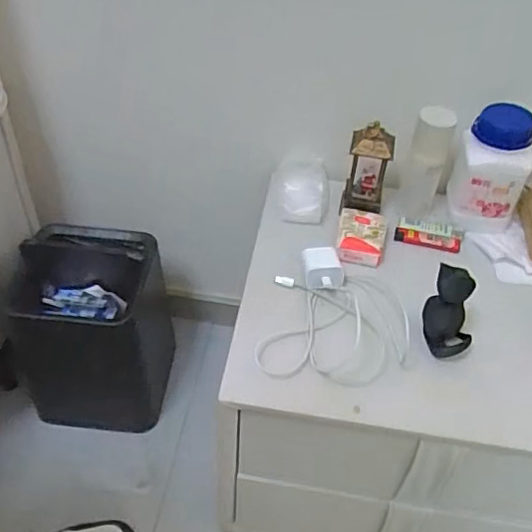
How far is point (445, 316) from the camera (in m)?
0.55
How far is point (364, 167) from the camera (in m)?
0.69
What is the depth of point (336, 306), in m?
0.60
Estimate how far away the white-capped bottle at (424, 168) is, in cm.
70.7
